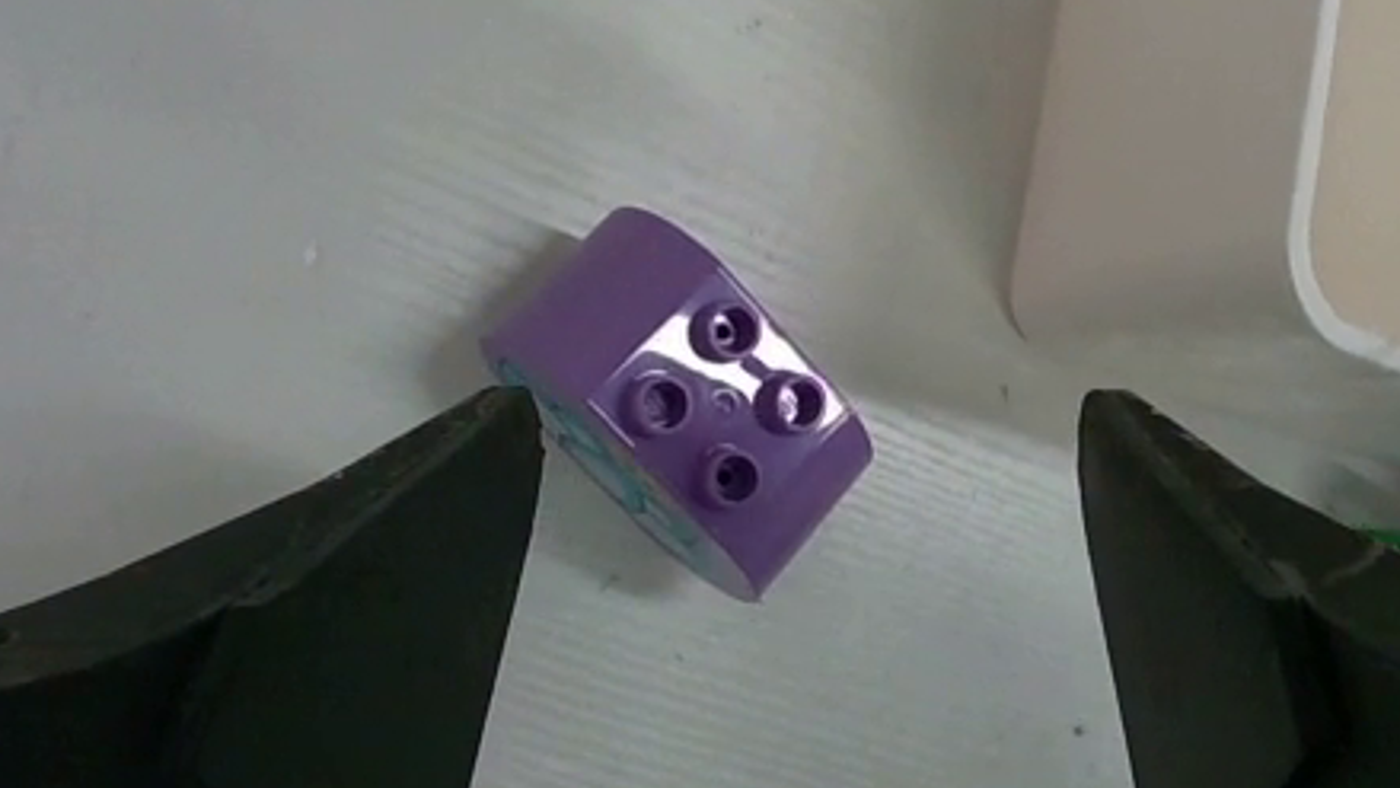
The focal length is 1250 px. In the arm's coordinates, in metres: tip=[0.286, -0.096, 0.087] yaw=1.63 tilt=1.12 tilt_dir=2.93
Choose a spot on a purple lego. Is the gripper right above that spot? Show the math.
Purple lego: at (661, 374)
Where the gripper would land: (688, 431)
Offset right in the image ≈ -0.006 m
Offset up in the image ≈ 0.008 m
Image right, in the arm's axes = (cos(yaw), sin(yaw)) = (cos(1.63), sin(1.63)) = (-0.059, 0.998)
Image up, in the arm's axes = (-sin(yaw), cos(yaw)) = (-0.998, -0.059)
Move = offset right * image right + offset up * image up = -0.006 * (-0.059, 0.998) + 0.008 * (-0.998, -0.059) = (-0.008, -0.006) m
New position = tip + move = (0.286, -0.096) + (-0.008, -0.006) = (0.278, -0.102) m
Length of the move = sqrt((-0.008)^2 + (-0.006)^2) = 0.010 m
Lined up (within 0.02 m)? 0.010 < 0.02, so yes
